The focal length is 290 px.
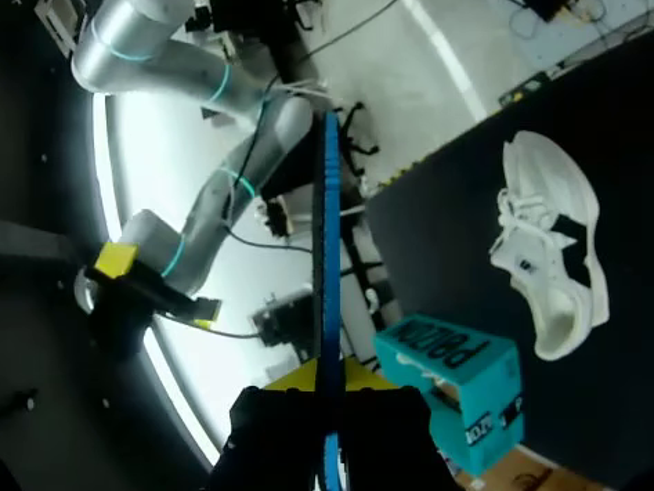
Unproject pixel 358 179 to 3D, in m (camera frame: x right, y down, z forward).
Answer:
(0.293, -0.614, 2.647)

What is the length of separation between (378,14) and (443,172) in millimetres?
1638

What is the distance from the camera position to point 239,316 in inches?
118.39

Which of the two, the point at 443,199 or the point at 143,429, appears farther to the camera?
the point at 143,429

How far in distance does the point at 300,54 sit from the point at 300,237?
2.083m

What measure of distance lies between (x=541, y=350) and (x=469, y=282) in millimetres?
286

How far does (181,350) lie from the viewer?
2845 mm

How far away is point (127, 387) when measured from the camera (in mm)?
2283

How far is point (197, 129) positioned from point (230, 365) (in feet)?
9.000

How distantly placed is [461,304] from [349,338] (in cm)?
280.5

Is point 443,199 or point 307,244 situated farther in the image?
point 307,244

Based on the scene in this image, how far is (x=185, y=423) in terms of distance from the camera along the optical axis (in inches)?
91.94

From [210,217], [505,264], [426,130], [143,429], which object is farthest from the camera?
[143,429]

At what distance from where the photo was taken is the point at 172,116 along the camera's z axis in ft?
9.603

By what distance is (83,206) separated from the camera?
234.6 cm

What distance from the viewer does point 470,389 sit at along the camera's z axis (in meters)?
0.415

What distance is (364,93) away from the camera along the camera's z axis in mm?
2006

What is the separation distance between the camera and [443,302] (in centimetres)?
67.0

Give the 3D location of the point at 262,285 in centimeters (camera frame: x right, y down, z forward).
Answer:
(-70.0, 43.0, 307.5)

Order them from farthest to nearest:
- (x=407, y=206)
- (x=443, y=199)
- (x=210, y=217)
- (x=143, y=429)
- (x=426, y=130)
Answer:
(x=143, y=429)
(x=426, y=130)
(x=407, y=206)
(x=443, y=199)
(x=210, y=217)

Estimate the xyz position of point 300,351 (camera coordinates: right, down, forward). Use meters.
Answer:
(-0.263, 1.052, 2.753)

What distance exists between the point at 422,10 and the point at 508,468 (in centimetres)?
285.7

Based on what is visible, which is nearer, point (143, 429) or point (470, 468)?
point (470, 468)
